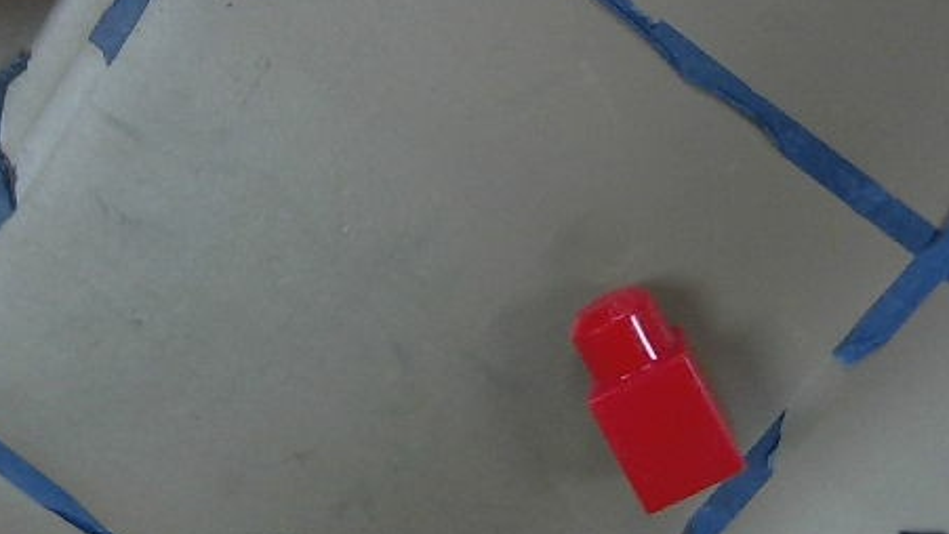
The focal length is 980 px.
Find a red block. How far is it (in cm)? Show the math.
Pixel: (653, 406)
Edge pixels: (601, 300), (696, 492)
Span in pixels = √((696 − 601)² + (492 − 300)²) = 214 px
Physical span ≈ 5.8 cm
Distance from the camera = focal length × physical span / span in pixels = 980 × 5.8 / 214 = 26.6 cm
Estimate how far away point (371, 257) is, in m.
0.297
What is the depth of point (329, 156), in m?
0.294
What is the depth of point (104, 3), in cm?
29.3
